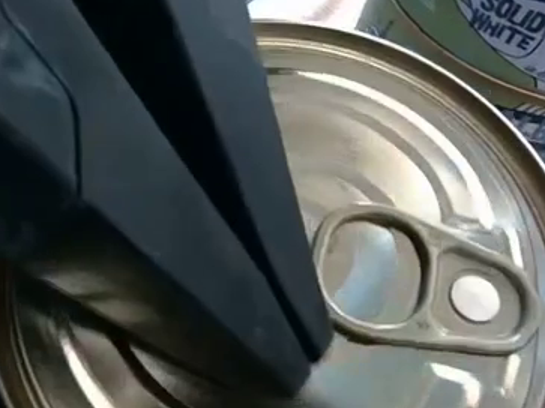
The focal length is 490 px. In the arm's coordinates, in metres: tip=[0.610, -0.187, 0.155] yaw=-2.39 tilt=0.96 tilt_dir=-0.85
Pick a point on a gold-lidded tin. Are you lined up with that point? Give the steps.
Gold-lidded tin: at (442, 399)
Where the gripper would land, going straight down: (274, 296)
Error right in the picture ≈ 0.018 m
Error up in the picture ≈ -0.029 m
Picture right, in the arm's axes = (cos(yaw), sin(yaw)) = (cos(-2.39), sin(-2.39)) = (-0.731, -0.683)
Picture up, in the arm's axes = (-sin(yaw), cos(yaw)) = (0.683, -0.731)
Move = error right × picture right + error up × picture up = 0.018 × (-0.731, -0.683) + (-0.029) × (0.683, -0.731) = (-0.033, 0.009) m
Target = tip + move = (0.610, -0.187) + (-0.033, 0.009) = (0.577, -0.178) m
Distance to move = √((-0.033)² + 0.009²) = 0.034 m
Lined up (within 0.02 m)? 0.034 ≥ 0.02, so no
